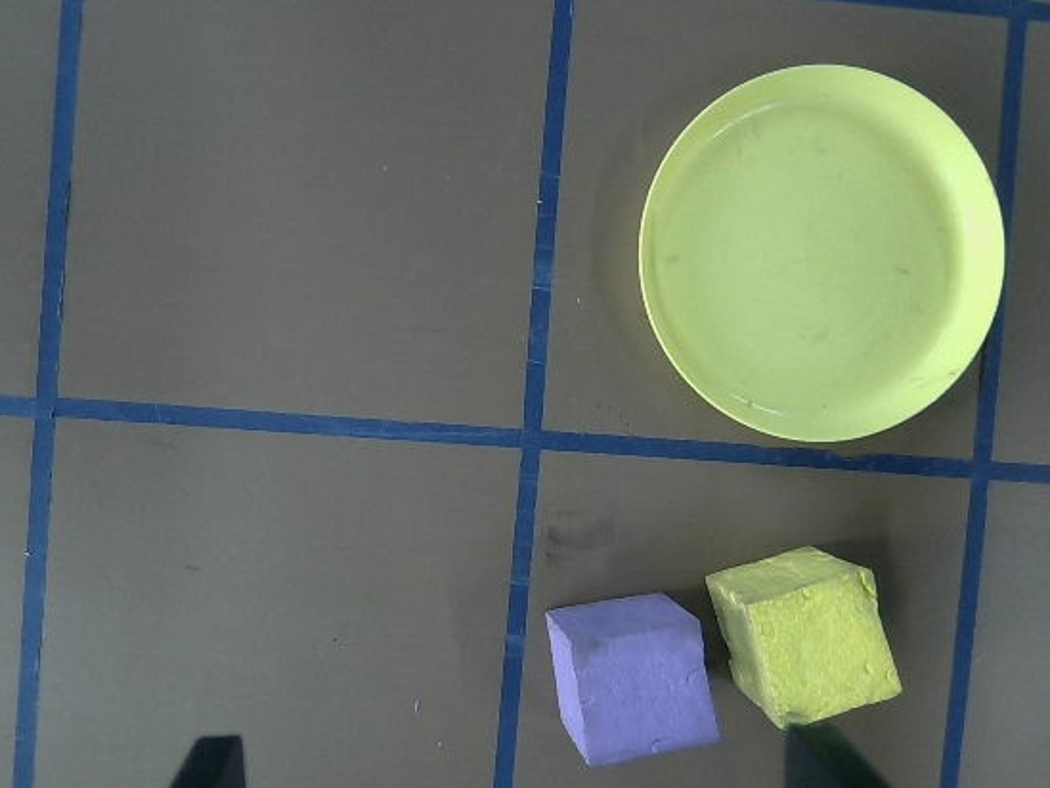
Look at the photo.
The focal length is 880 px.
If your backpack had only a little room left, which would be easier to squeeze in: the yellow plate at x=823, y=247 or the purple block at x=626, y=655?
The purple block.
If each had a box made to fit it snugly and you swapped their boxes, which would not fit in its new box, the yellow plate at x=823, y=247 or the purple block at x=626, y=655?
The yellow plate.
